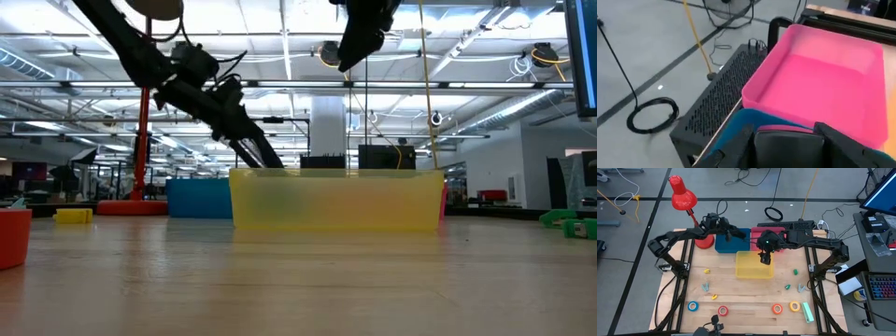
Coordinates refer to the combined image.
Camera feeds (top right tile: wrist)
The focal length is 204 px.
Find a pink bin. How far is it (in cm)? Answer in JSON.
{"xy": [824, 86], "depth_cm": 39.1}
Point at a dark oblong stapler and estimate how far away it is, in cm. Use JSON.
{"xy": [788, 154], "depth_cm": 7.9}
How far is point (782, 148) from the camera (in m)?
0.08
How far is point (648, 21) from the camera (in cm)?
240.7
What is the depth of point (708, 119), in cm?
63.9
